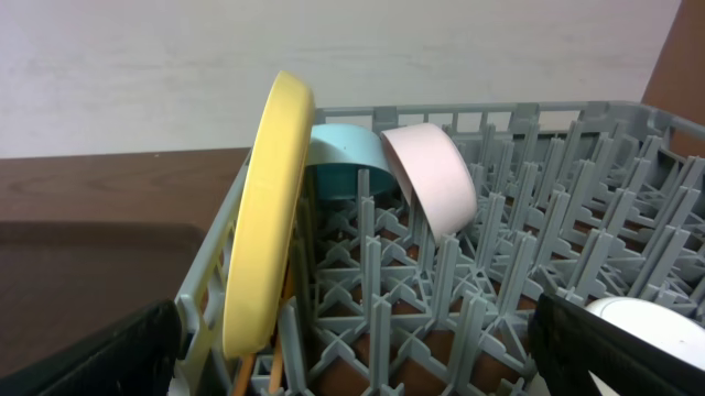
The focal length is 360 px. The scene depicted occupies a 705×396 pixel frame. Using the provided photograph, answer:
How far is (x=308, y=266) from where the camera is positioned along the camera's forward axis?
12.69 inches

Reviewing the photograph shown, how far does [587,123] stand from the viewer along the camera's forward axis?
48.3 cm

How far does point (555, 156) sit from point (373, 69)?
0.29 m

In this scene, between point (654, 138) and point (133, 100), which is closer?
point (654, 138)

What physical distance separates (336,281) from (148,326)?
0.822 ft

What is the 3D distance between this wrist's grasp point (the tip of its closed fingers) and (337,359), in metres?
0.19

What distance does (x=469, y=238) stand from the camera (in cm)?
37.2

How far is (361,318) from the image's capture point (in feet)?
0.92

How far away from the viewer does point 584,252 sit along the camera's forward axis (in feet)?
0.85

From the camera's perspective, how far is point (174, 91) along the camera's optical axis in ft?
1.81

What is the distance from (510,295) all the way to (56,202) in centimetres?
55.3

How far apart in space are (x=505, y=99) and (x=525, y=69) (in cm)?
5.4

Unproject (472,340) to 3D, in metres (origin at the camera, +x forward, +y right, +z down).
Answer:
(0.213, 0.074, 0.086)

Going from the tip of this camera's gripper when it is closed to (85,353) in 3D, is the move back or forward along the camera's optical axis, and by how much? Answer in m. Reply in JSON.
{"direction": "back", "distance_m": 0.031}

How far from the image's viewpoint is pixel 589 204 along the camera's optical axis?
0.42 meters

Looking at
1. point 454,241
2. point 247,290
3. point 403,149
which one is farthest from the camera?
point 403,149

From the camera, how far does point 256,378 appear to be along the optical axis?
0.24m

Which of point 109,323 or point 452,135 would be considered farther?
point 452,135

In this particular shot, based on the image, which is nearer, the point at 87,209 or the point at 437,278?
the point at 437,278

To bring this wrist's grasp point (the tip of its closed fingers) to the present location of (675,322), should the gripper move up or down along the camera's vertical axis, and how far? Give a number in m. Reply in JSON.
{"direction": "down", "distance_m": 0.025}

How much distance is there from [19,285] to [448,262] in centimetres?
39.9

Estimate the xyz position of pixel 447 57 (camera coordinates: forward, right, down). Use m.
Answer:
(0.558, 0.154, -0.218)

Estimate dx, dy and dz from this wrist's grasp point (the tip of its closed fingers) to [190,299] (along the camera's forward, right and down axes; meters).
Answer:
(0.100, -0.087, 0.022)

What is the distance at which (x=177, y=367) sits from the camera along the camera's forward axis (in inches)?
6.95

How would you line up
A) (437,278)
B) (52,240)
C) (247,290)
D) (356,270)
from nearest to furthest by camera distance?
(247,290), (437,278), (356,270), (52,240)

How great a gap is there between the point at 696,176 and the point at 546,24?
0.32 m

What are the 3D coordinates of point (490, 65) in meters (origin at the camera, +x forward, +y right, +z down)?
(0.569, 0.226, -0.210)
